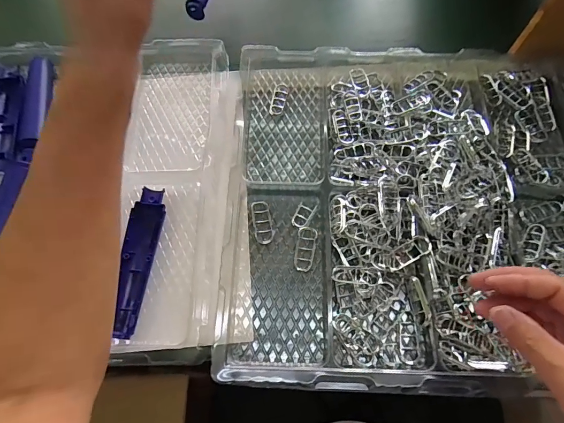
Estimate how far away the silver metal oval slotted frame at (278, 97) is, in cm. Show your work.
Edge pixels: (283, 83), (274, 116)
Physical size ~ 4.7 cm
Size in the image = sqrt((283 - 274)**2 + (116 - 83)**2) = 34 px
Focal length ~ 350 px
Depth = focal length * physical size / size in the image = 350 * 4.7 / 34 = 48.4 cm
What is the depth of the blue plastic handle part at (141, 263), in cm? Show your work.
Edge pixels: (153, 190), (116, 339)
Physical size ~ 17.2 cm
Size in the image = sqrt((153 - 116)**2 + (339 - 190)**2) = 154 px
Depth = focal length * physical size / size in the image = 350 * 17.2 / 154 = 39.1 cm
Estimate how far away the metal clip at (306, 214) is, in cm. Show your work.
Edge pixels: (292, 225), (318, 205)
Physical size ~ 3.9 cm
Size in the image = sqrt((318 - 292)**2 + (225 - 205)**2) = 33 px
Depth = focal length * physical size / size in the image = 350 * 3.9 / 33 = 41.4 cm
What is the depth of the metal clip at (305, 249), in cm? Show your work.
Edge pixels: (309, 226), (301, 271)
Physical size ~ 5.3 cm
Size in the image = sqrt((309 - 301)**2 + (271 - 226)**2) = 46 px
Depth = focal length * physical size / size in the image = 350 * 5.3 / 46 = 40.3 cm
